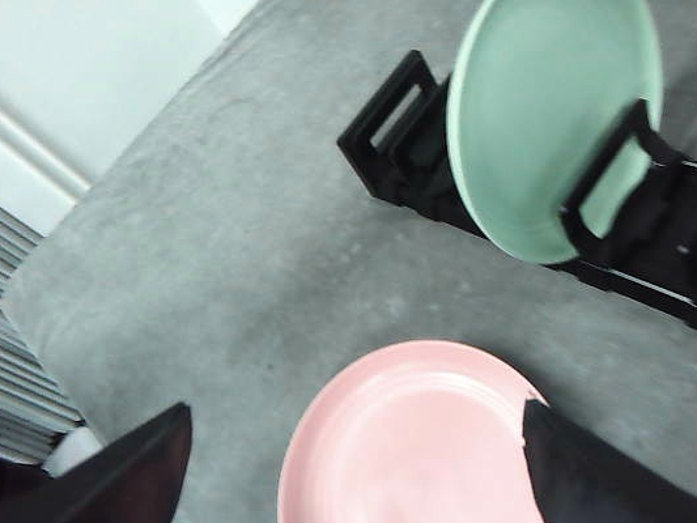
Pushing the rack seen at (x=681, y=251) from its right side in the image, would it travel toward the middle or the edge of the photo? the middle
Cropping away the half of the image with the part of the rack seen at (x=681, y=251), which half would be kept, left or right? left
